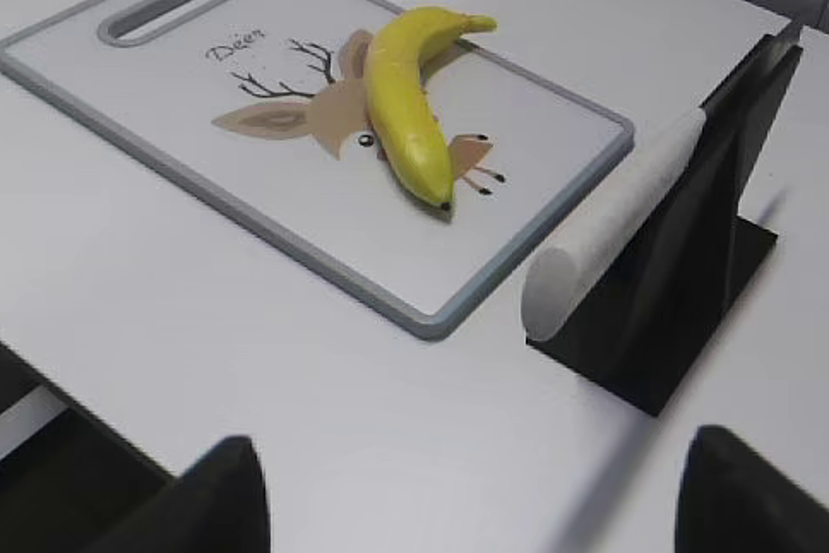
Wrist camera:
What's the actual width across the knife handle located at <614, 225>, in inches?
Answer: 0.9 inches
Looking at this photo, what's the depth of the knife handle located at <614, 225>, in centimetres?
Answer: 28.8 centimetres
